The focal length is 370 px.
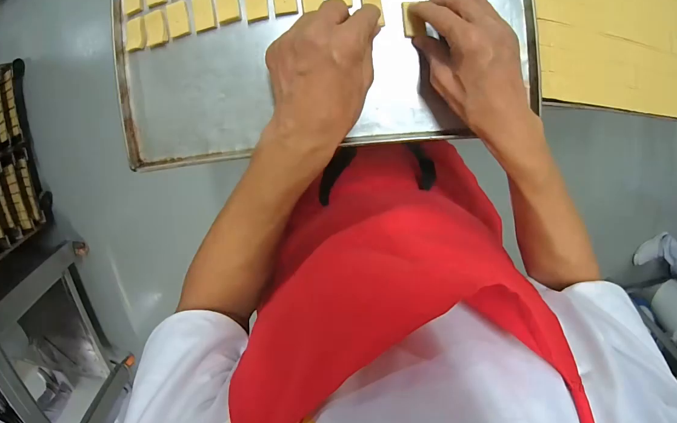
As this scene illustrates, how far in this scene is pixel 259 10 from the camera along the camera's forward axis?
31.7 cm

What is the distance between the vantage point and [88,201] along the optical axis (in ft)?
4.599

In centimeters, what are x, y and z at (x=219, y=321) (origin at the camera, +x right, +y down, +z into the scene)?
(-10.2, 9.3, 29.7)

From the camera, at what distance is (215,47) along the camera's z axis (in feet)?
1.093

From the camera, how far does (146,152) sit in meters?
0.377

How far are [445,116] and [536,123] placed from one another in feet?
0.326

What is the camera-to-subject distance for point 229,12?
317 mm

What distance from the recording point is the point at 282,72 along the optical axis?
0.276 metres

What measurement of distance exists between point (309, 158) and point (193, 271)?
0.549ft

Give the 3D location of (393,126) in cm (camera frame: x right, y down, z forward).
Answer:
(5.5, -8.6, 36.6)

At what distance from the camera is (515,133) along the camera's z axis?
279 mm

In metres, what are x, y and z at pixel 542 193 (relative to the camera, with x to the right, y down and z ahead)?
(0.184, -0.017, 0.302)

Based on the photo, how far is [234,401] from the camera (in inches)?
8.28

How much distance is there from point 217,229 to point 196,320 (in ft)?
0.294

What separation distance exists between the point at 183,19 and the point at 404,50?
224mm

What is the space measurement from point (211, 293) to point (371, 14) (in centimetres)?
29.3

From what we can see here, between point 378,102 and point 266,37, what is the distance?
0.422ft

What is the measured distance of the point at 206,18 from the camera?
318 mm
